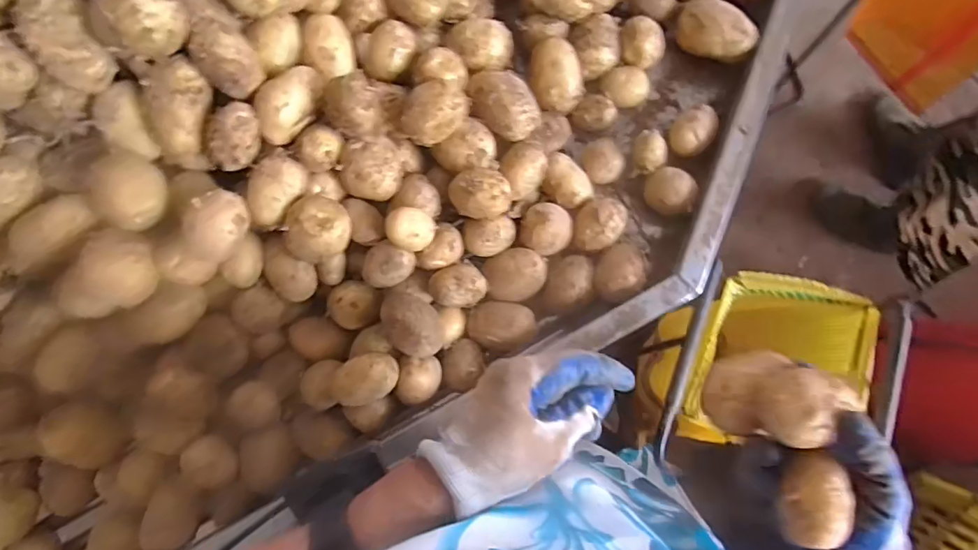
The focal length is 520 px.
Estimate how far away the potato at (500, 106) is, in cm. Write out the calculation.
Edges: (470, 108), (540, 109)
Actual span ≈ 6.8 cm
Span in the image = sqrt((540 - 470)^2 + (109 - 108)^2) = 70 px
Distance from the camera = focal length * actual span / span in the image = 520 * 6.8 / 70 = 50.5 cm
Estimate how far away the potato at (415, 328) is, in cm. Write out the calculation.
Edges: (411, 292), (411, 356)
Actual span ≈ 6.1 cm
Span in the image = 356 - 292 = 64 px
Distance from the camera = focal length * actual span / span in the image = 520 * 6.1 / 64 = 49.6 cm
